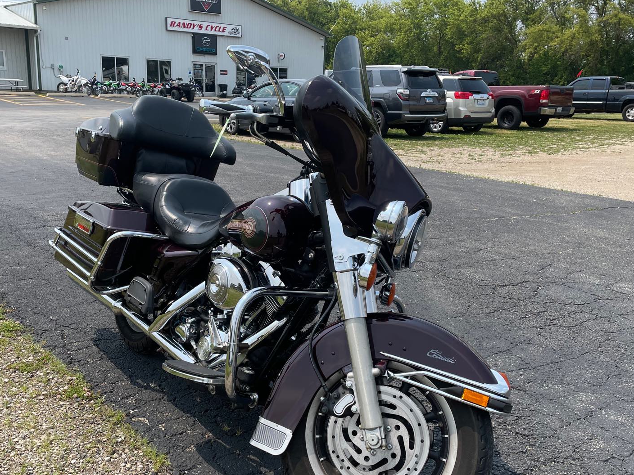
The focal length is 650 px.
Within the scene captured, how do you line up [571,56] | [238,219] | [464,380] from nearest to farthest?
[464,380], [238,219], [571,56]

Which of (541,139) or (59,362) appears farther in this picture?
(541,139)

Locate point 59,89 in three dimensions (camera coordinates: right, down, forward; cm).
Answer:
(-1475, -844, 3754)

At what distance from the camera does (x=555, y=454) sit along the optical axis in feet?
10.2

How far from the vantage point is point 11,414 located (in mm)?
3333

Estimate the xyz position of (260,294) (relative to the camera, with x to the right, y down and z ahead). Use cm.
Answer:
(-23, 23, 266)

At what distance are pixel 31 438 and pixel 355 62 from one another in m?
2.34

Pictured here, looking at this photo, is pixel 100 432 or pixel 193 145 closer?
pixel 100 432

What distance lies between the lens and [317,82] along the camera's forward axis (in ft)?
7.97

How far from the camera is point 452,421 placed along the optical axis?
230cm

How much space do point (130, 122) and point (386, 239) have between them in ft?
7.07

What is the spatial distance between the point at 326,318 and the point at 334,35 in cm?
8223

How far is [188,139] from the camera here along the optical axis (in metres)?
4.02

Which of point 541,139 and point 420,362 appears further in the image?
point 541,139

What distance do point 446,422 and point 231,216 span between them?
4.24 ft

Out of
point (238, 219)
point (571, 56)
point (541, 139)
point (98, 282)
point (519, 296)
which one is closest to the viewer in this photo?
point (238, 219)

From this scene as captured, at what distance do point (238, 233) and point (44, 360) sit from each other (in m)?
1.93

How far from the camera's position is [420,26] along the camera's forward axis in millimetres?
78550

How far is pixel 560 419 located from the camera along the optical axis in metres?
3.43

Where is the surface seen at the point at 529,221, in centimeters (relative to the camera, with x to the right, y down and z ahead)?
(261, -19, 805)

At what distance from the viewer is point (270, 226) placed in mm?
2645

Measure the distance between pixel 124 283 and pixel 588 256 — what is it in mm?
4678

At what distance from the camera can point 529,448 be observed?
124 inches
